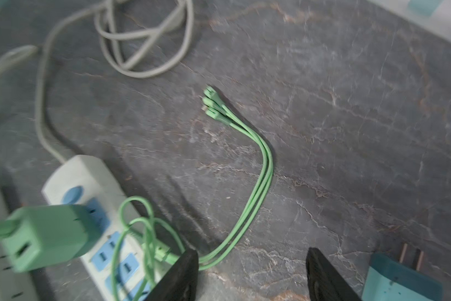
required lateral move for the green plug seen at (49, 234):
left
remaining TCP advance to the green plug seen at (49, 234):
4 cm
